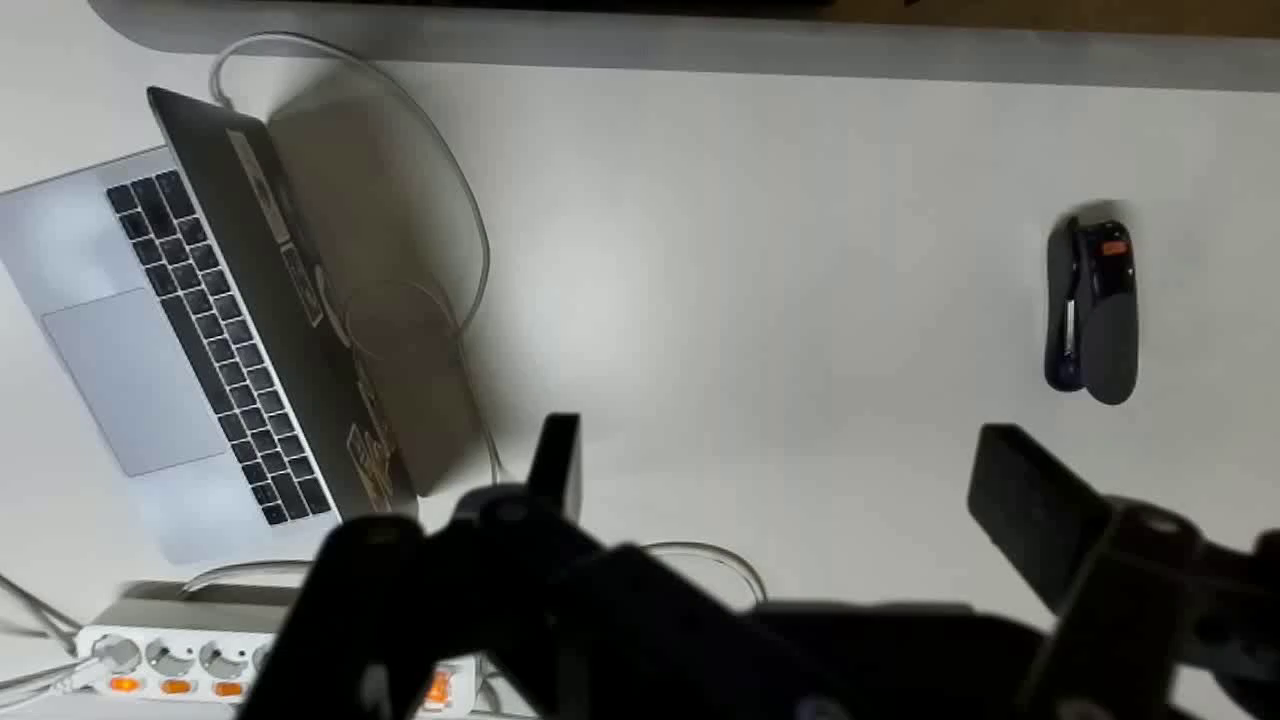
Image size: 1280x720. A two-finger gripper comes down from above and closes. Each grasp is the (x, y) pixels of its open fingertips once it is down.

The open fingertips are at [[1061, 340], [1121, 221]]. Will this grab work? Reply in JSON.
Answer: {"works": false, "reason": "finger_hits_object"}

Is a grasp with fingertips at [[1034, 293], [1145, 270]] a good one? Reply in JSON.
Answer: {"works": true}

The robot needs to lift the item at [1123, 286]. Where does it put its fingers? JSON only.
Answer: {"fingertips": [[1033, 336], [1145, 322]]}

